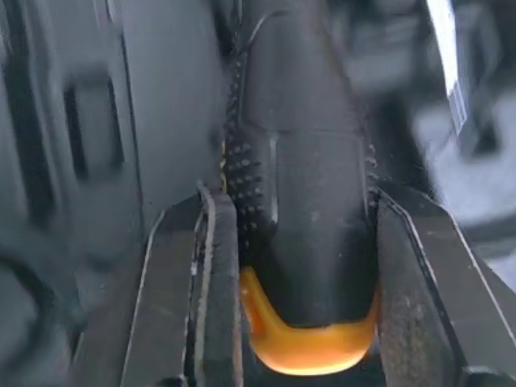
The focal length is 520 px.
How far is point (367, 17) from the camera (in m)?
0.13
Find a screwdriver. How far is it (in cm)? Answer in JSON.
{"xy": [298, 161], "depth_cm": 8.3}
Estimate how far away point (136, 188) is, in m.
0.13
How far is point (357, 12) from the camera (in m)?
0.13
